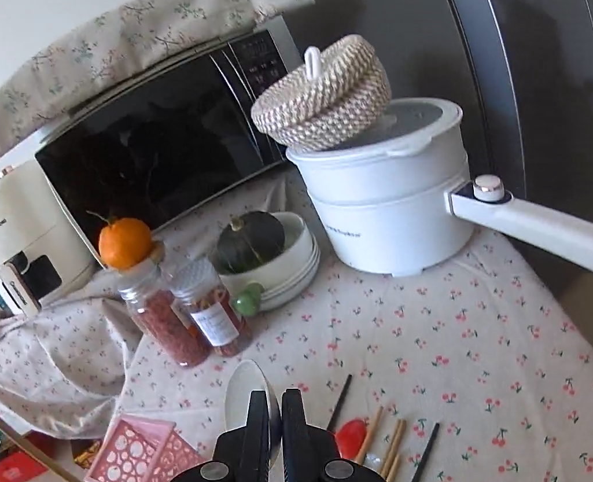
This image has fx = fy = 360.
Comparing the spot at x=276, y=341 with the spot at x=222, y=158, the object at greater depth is the spot at x=222, y=158.
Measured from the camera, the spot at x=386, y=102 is 38 centimetres away.
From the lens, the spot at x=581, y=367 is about 24 centimetres away.
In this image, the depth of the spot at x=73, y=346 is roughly 57 centimetres.
